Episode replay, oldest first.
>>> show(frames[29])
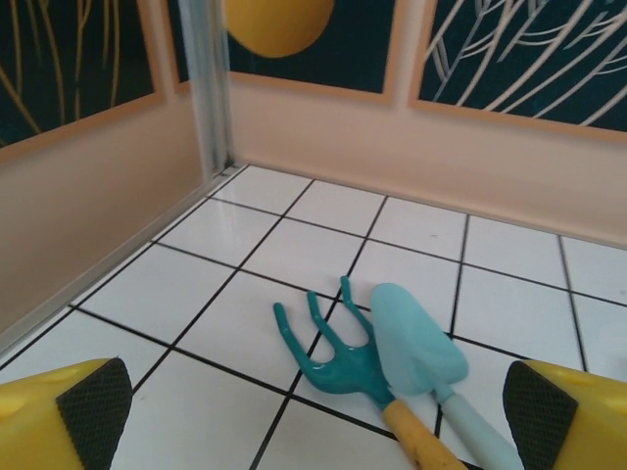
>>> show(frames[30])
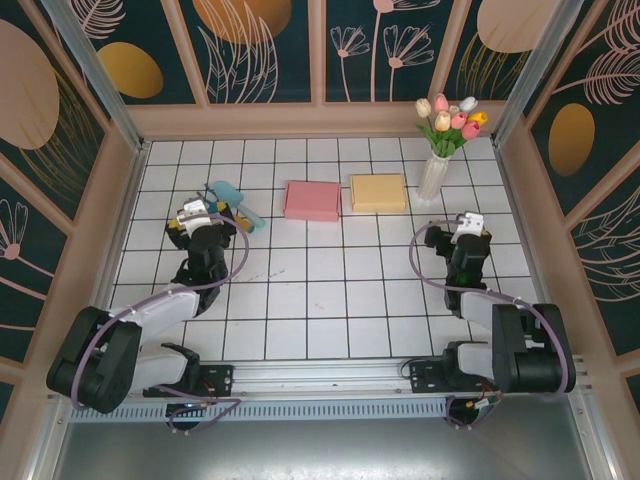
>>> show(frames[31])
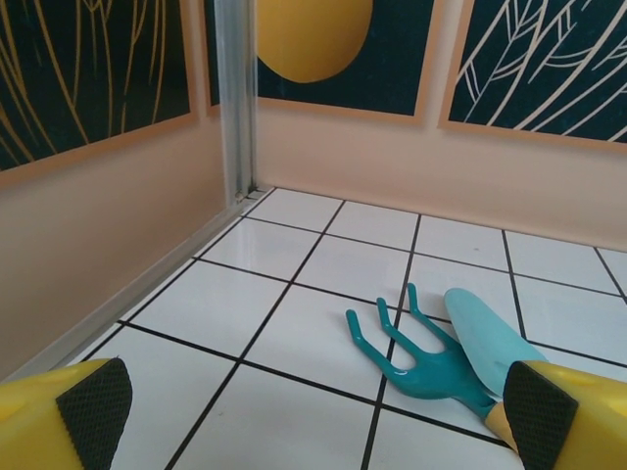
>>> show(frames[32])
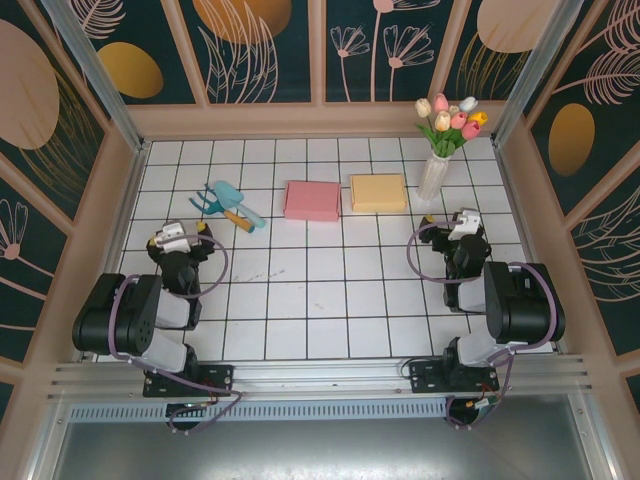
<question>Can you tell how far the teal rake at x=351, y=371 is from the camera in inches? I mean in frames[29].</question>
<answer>Around 10.8 in.</answer>
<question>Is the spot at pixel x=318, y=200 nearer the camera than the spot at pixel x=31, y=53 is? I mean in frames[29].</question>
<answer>No.</answer>
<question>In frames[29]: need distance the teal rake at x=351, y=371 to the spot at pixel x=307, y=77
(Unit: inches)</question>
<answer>Around 14.6 in.</answer>
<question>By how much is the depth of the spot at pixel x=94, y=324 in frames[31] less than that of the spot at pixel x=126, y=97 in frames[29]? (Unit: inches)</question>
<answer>3.7 in.</answer>
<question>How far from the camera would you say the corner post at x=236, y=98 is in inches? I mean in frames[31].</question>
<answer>Around 20.4 in.</answer>
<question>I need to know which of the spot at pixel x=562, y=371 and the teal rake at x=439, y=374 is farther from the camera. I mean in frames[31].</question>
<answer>The teal rake at x=439, y=374.</answer>
